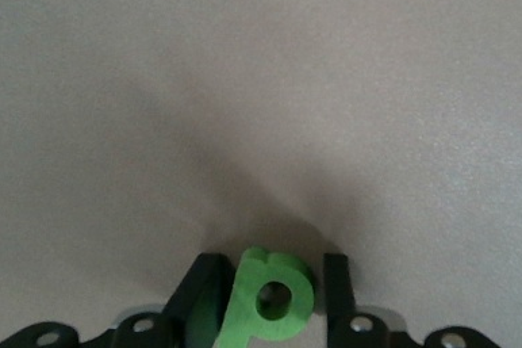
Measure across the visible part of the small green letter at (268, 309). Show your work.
True size ≈ 2.2 cm
Edges: (230, 299), (307, 320)
Size in the image = √((307 − 230)² + (320 − 299)²) = 80 px
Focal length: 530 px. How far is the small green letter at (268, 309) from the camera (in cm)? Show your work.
Distance from the camera = focal length × true size / size in the image = 530 × 2.2 / 80 = 14.6 cm
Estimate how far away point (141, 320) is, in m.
0.119
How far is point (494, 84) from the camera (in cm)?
15.0
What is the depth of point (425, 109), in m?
0.150
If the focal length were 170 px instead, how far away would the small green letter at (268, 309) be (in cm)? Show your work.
Distance from the camera = focal length × true size / size in the image = 170 × 2.2 / 80 = 4.7 cm
